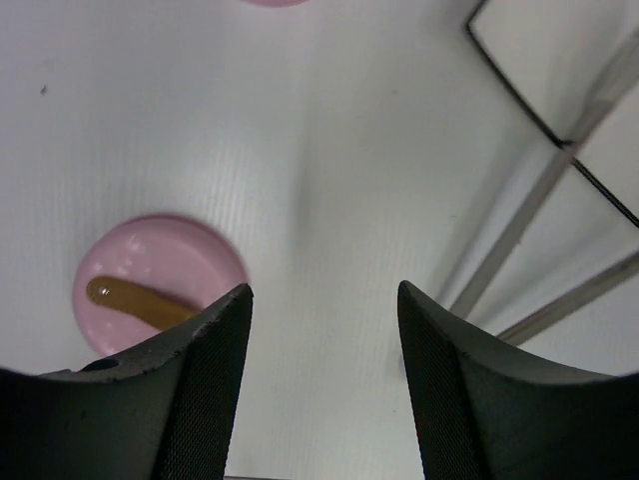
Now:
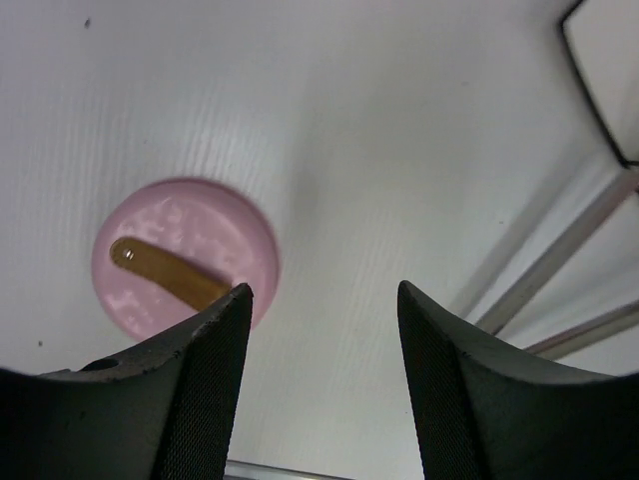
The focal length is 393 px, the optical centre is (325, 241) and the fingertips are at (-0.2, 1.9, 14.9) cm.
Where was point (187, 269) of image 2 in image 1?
[159, 300]
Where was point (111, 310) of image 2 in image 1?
[94, 342]
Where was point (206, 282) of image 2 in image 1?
[177, 309]
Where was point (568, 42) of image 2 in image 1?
[478, 40]
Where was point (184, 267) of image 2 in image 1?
[156, 298]
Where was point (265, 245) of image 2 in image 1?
[233, 270]
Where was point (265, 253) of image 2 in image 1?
[233, 277]
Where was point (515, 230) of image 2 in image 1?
[469, 221]
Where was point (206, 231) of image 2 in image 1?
[176, 263]
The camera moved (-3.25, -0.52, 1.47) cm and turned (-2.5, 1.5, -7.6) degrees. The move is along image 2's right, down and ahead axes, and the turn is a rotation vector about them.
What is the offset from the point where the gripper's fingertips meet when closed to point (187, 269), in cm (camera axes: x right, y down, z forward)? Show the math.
Same point in image 1: (159, 300)
Lens distortion: small
Without the rotation = (159, 300) rotated by (2.5, -1.5, 7.6) degrees = (142, 260)
Parallax in x = 142 − 187 = -45 px
Pixels from centre = 142 − 325 = -183 px
Depth = (focal length × move right − pixels from centre × move ahead) / parallax = (393 × (-3.25) − (-183) × 1.47) / (-45) = (-1277.25 − (-269.01)) / (-45) = -1008.24 / (-45) = 22.4 cm
Right of the camera = (x − centre x) × depth / focal length = (187 − 325) × 22.4 / 393 = -7.9 cm
Down from the camera = (y − centre y) × depth / focal length = (269 − 241) × 22.4 / 393 = 1.6 cm
From the fingertips = (right, down, depth) − fingertips = (-7.9, 1.6, 22.4) − (-0.2, 1.9, 14.9) = (-7.7, -0.3, 7.5) cm
Would the fingertips close on that exact spot? no
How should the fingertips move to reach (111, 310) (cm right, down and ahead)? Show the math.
Same point in image 1: (94, 342)
Lens distortion: small
Without the rotation = (94, 342) rotated by (2.5, -1.5, 7.6) degrees = (72, 293)
Parallax in x = 72 − 111 = -39 px
Pixels from centre = 72 − 325 = -253 px
Depth = (focal length × move right − pixels from centre × move ahead) / parallax = (393 × (-3.25) − (-253) × 1.47) / (-39) = (-1277.25 − (-371.91)) / (-39) = -905.34 / (-39) = 23.2 cm
Right of the camera = (x − centre x) × depth / focal length = (111 − 325) × 23.2 / 393 = -12.6 cm
Down from the camera = (y − centre y) × depth / focal length = (310 − 241) × 23.2 / 393 = 4.1 cm
From the fingertips = (right, down, depth) − fingertips = (-12.6, 4.1, 23.2) − (-0.2, 1.9, 14.9) = (-12.4, 2.2, 8.3) cm
Would the fingertips close on that exact spot? no
